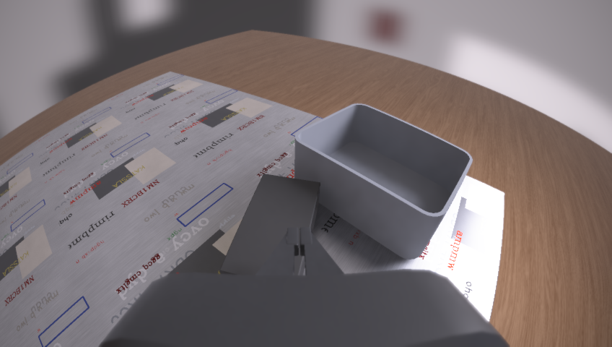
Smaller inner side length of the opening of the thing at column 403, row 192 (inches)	4.4
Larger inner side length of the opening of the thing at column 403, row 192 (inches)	5.8
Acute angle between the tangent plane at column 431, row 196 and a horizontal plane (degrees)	0
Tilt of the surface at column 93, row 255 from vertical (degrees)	90
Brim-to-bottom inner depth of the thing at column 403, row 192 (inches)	2.1
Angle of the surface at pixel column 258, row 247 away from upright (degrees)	90
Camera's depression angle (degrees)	40
